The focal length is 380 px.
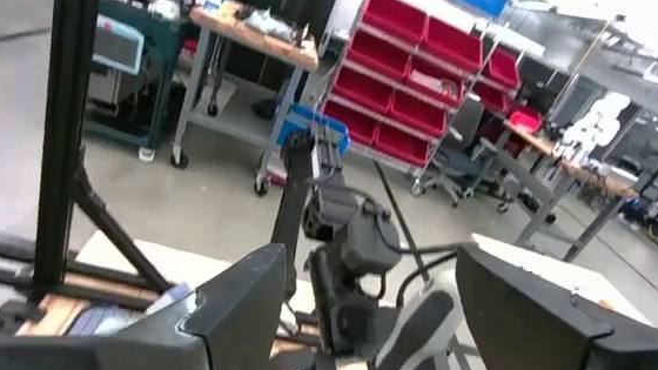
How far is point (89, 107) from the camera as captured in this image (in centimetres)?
248.4

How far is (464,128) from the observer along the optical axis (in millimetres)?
3691

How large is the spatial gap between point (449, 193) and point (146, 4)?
3.162 metres

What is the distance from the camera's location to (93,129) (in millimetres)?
2428

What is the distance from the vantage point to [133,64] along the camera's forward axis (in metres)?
2.205

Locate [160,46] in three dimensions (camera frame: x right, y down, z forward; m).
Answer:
(-1.000, -0.823, 2.278)

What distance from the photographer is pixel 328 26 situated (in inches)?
139.92

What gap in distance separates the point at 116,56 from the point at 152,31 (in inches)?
9.73

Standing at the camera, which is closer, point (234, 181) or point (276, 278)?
point (276, 278)

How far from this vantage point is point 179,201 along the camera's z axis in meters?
2.263

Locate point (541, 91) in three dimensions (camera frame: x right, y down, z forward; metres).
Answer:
(2.440, -1.079, 4.297)

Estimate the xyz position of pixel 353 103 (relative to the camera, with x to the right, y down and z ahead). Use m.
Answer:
(0.218, -0.719, 3.386)

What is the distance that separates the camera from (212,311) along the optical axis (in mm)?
64

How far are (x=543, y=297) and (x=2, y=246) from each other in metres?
0.873

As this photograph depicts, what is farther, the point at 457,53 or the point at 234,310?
the point at 457,53

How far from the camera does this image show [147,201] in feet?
7.064

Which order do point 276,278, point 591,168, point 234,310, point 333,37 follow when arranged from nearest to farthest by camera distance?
point 234,310 < point 276,278 < point 591,168 < point 333,37

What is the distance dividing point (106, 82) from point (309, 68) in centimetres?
128.8

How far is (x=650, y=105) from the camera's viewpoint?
16.274 feet

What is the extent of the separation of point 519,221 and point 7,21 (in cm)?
544.9

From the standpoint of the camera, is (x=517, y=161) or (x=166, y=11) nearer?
(x=166, y=11)

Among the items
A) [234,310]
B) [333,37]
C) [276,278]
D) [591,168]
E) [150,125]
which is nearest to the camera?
[234,310]

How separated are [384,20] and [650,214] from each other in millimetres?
4697
